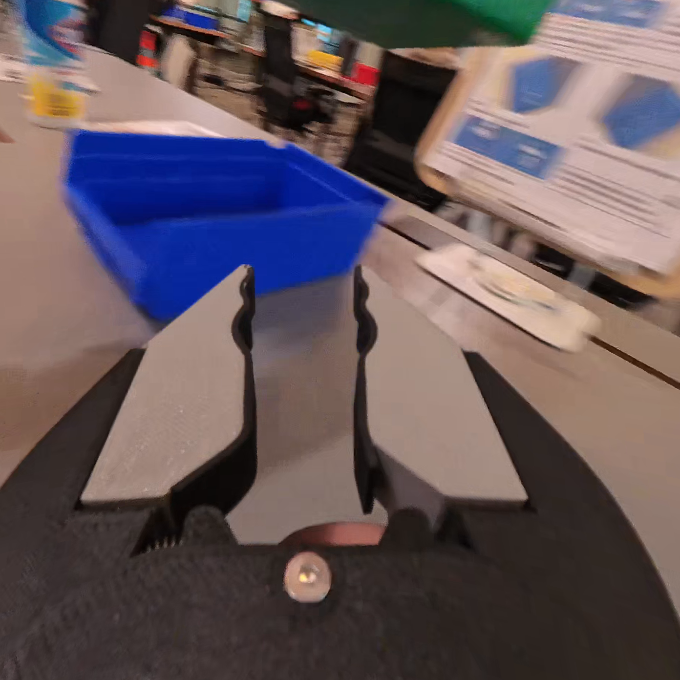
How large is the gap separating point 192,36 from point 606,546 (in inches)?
200.16

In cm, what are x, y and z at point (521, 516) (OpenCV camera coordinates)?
(2.7, 2.6, 6.6)

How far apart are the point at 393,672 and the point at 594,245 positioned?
0.467m

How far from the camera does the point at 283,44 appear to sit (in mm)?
2420

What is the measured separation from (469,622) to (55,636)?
0.155 ft

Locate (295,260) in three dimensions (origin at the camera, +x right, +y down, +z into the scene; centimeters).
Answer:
(-4.9, -8.6, 40.1)

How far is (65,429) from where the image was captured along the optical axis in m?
0.071

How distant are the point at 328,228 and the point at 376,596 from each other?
0.376 metres

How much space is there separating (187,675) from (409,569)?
0.028m

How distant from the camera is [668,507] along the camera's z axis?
351mm

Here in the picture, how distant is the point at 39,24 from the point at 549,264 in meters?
2.005

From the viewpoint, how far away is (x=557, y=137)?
431 mm

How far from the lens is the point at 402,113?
1983 millimetres

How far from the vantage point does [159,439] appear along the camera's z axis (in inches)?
2.79

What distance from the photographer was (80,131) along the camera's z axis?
359 mm

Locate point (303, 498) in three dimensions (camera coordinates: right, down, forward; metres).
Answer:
(-0.025, 0.097, 0.258)

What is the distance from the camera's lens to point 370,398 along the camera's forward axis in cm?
8.3

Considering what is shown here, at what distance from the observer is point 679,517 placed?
0.348 meters
